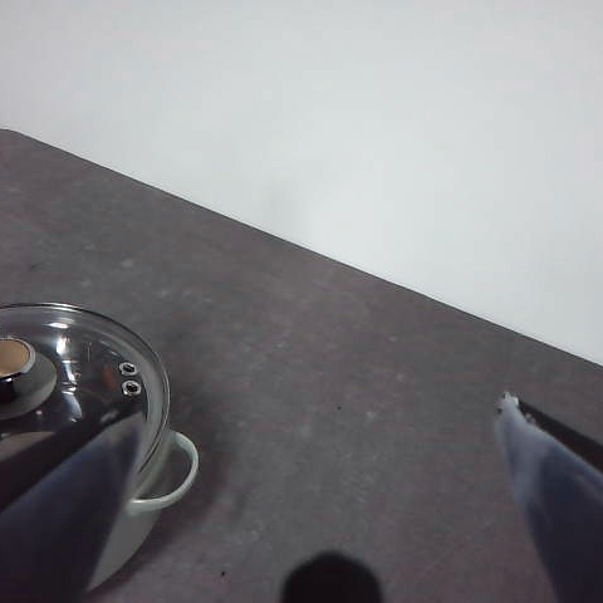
(1) The gripper needs to line up with the lid at [74, 364]; what side-to-side move does that take? I need it in inches.
Solution: left by 8.6 inches
(2) Distance from the jaw tips to the lid at [74, 364] along the approach axis? I need it in inches.
Solution: 13.2 inches
